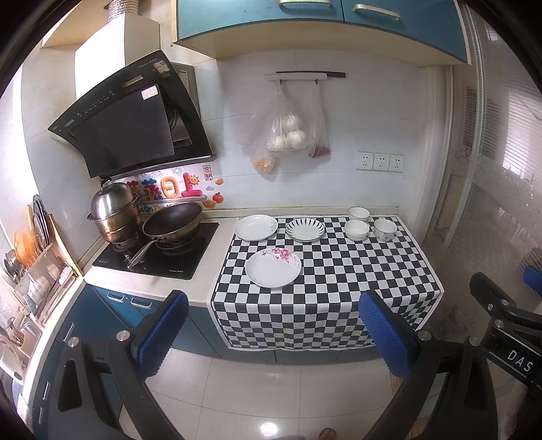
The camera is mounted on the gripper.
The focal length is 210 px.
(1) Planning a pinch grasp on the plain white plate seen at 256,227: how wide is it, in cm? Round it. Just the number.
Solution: 20
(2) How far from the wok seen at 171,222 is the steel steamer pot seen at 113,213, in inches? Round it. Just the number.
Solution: 12
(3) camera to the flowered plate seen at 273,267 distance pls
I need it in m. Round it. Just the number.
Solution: 0.77
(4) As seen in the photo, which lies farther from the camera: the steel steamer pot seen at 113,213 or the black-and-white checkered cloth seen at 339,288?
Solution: steel steamer pot
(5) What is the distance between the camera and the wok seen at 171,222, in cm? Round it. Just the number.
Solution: 94
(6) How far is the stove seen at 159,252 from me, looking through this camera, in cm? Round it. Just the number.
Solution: 88
